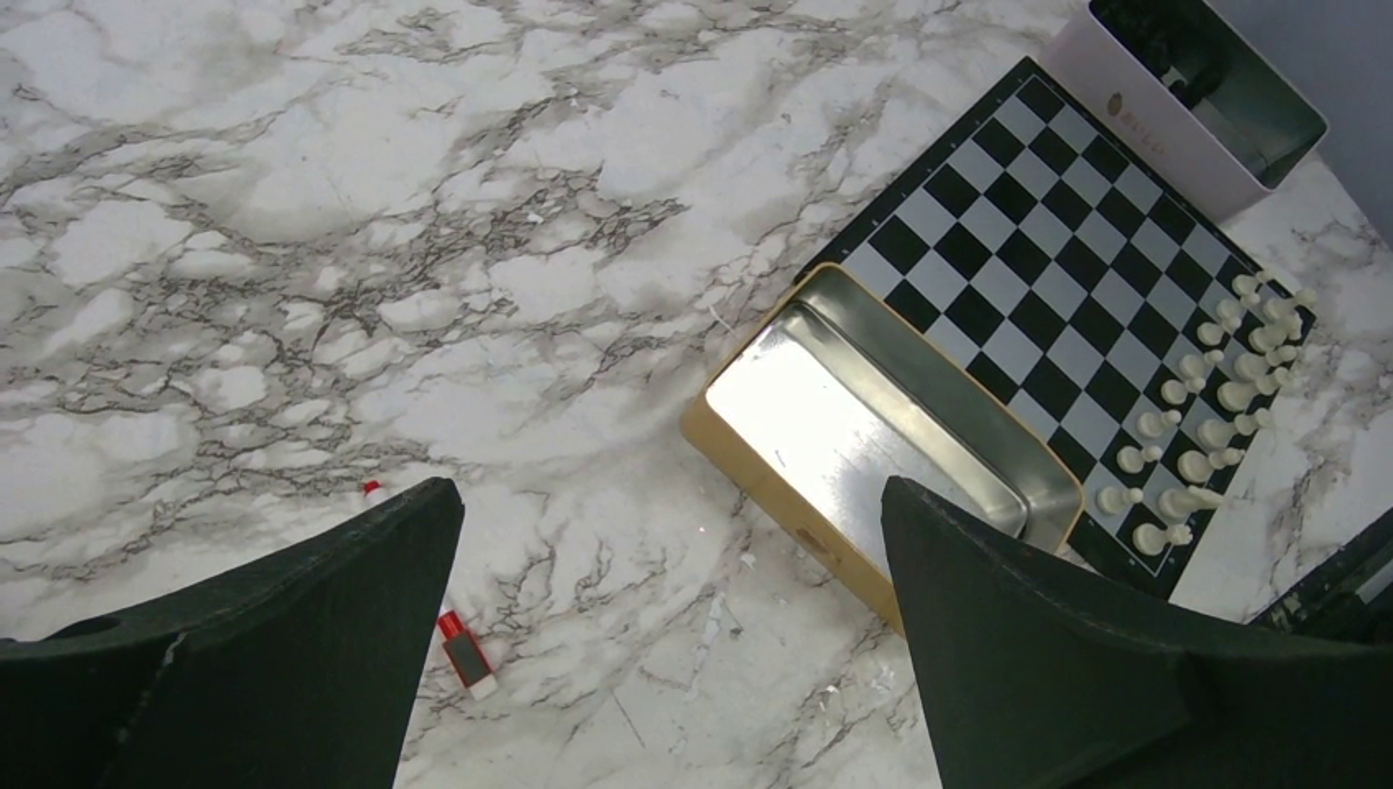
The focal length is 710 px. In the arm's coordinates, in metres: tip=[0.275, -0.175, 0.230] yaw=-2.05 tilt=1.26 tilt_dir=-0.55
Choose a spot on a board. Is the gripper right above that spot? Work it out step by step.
Board: pixel (1057, 270)
Spot straight below the gripper: (584, 604)
Gap right in the image ≈ 0.293 m
Gap up in the image ≈ 0.213 m
Image right, in the arm's axes = (cos(yaw), sin(yaw)) = (cos(-2.05), sin(-2.05)) = (-0.461, -0.887)
Image up, in the arm's axes = (-sin(yaw), cos(yaw)) = (0.887, -0.461)
Move = gap right * image right + gap up * image up = 0.293 * (-0.461, -0.887) + 0.213 * (0.887, -0.461) = (0.054, -0.358) m
Target = tip + move = (0.275, -0.175) + (0.054, -0.358) = (0.329, -0.533) m
Distance to move = sqrt(0.054^2 + (-0.358)^2) = 0.362 m
Lined up (within 0.02 m)? 0.362 >= 0.02, so no
